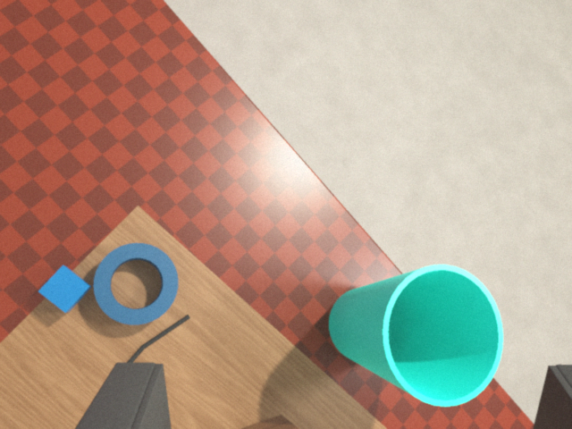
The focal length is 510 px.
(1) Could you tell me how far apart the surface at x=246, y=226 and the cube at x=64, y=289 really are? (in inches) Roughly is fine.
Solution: 5
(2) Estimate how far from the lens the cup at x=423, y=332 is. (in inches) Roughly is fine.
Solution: 14
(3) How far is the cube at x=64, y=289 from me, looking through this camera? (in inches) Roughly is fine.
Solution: 12
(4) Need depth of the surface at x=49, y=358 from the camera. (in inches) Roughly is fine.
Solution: 12
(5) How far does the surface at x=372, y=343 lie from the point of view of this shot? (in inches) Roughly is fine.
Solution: 11
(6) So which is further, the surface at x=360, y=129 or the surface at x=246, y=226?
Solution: surface at x=360, y=129
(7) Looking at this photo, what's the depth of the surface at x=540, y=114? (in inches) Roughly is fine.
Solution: 58
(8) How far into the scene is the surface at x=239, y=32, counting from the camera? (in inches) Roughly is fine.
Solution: 49
